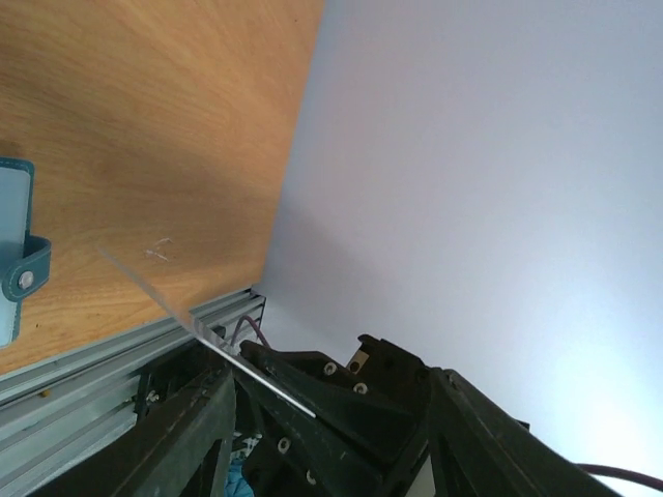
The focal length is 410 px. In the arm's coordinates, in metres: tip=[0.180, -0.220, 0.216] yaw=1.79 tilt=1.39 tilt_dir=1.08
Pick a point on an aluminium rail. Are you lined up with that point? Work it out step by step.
Aluminium rail: at (93, 363)
Going straight down, the gripper lands: left of the picture
Error right in the picture ~ -0.010 m (measured in the arm's xy plane; from this camera angle, the point appears right of the landing spot)
Error up in the picture ~ -0.261 m
Picture right, in the arm's axes = (cos(yaw), sin(yaw)) = (cos(1.79), sin(1.79)) = (-0.217, 0.976)
Picture up, in the arm's axes = (-sin(yaw), cos(yaw)) = (-0.976, -0.217)
Move = error right * picture right + error up * picture up = -0.010 * (-0.217, 0.976) + (-0.261) * (-0.976, -0.217) = (0.257, 0.047) m
New position = tip + move = (0.180, -0.220) + (0.257, 0.047) = (0.437, -0.173) m
Distance to move = sqrt(0.257**2 + 0.047**2) = 0.261 m
Lined up (within 0.02 m)? 0.261 >= 0.02, so no
